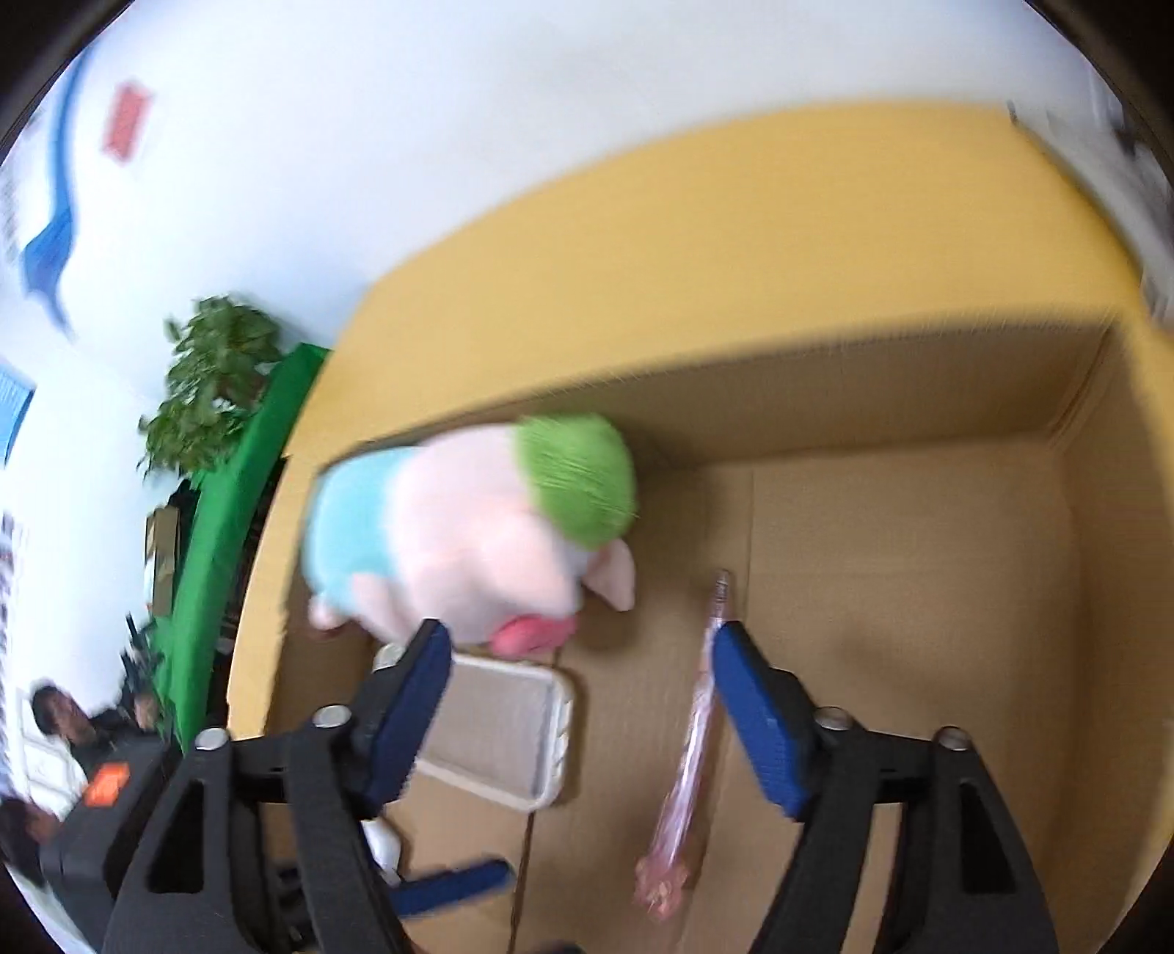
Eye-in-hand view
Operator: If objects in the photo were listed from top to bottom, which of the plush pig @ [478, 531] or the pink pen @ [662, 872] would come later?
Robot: The pink pen.
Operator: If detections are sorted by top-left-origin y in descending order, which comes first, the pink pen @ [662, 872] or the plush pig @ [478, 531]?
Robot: The pink pen.
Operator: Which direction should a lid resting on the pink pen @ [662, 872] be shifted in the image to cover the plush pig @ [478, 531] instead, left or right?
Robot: Left.
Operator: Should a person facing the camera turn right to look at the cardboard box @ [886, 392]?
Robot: No.
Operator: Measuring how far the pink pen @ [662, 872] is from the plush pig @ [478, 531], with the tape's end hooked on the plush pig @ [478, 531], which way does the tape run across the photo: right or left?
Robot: Right.
